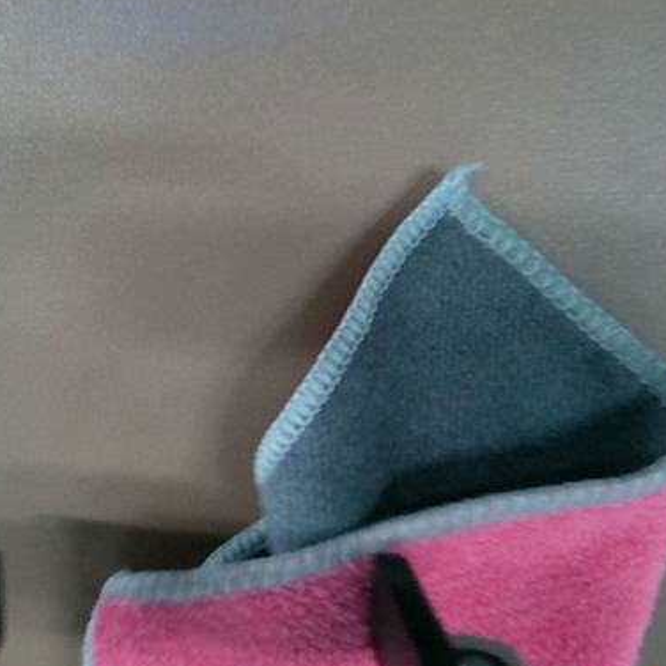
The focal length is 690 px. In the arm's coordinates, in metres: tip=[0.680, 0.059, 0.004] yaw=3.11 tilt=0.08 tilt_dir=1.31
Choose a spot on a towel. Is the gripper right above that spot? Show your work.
Towel: pixel (447, 449)
Spot straight below the gripper: (193, 576)
Offset right in the picture ≈ 0.061 m
Offset up in the picture ≈ 0.029 m
Picture right, in the arm's axes = (cos(yaw), sin(yaw)) = (cos(3.11), sin(3.11)) = (-1.000, 0.032)
Picture up, in the arm's axes = (-sin(yaw), cos(yaw)) = (-0.032, -1.000)
Move = offset right × picture right + offset up × picture up = 0.061 × (-1.000, 0.032) + 0.029 × (-0.032, -1.000) = (-0.062, -0.027) m
New position = tip + move = (0.680, 0.059) + (-0.062, -0.027) = (0.618, 0.032) m
Length of the move = √((-0.062)² + (-0.027)²) = 0.068 m
Lined up (within 0.02 m)? 0.068 ≥ 0.02, so no
